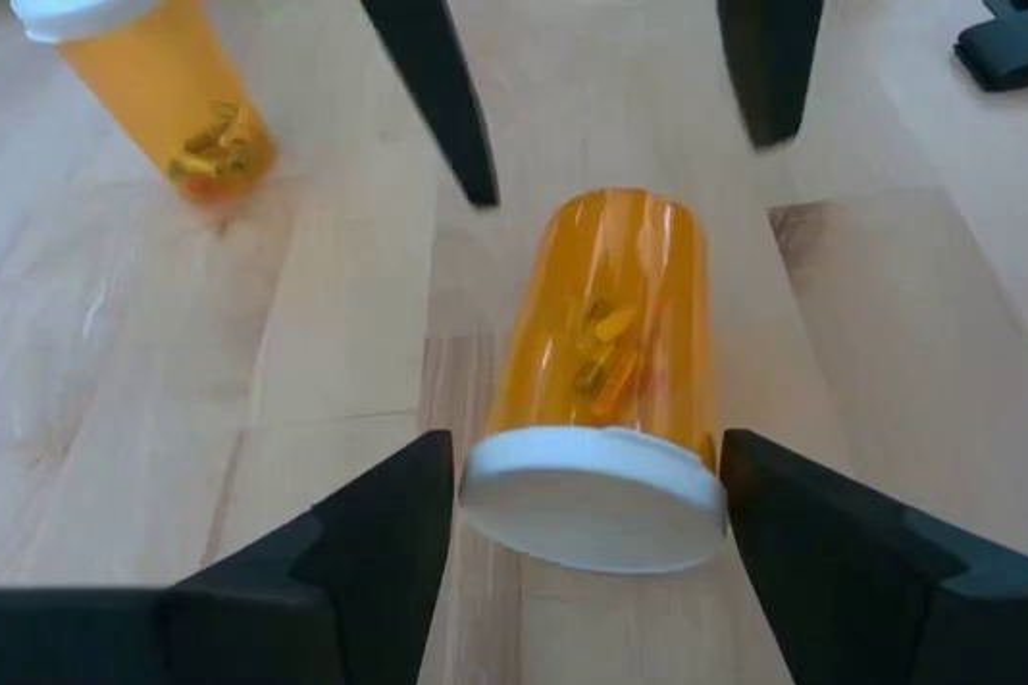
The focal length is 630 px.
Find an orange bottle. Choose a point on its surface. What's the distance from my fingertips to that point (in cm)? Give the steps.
Where the fingertips would meet: at (592, 460), depth ≈ 11.0 cm
Orange bottle: at (591, 489), depth ≈ 9.3 cm
Ahead = object depth − fingertip depth = 9.3 − 11.0 = -1.7 cm
Right of the fingertips ≈ -0.2 cm
Down from the fingertips ≈ 0.1 cm
Distance = √(ahead² + right² + down²) = √((-1.7)² + (-0.2)² + 0.1²) = 1.7 cm
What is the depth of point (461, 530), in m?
0.131
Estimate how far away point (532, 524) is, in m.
0.106
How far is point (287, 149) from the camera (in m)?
0.221
